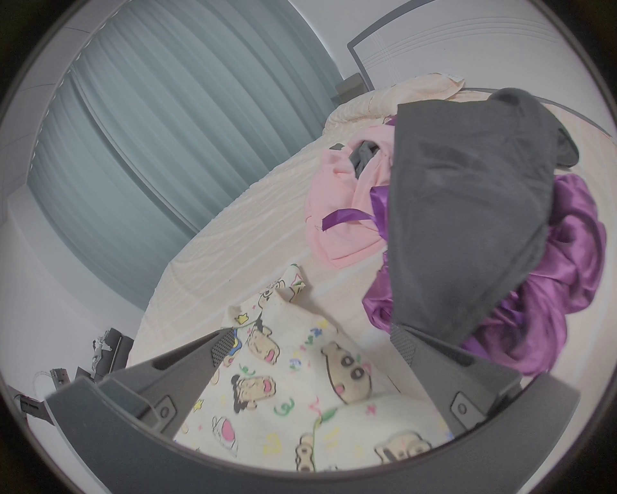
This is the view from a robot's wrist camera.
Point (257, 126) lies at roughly 1.026 m from the camera.
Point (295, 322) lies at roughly 0.143 m from the camera.
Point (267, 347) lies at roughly 0.144 m from the camera.
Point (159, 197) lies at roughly 1.054 m from the camera.
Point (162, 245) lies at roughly 1.262 m from the camera.
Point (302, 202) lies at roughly 0.380 m from the camera.
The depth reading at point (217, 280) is 0.369 m.
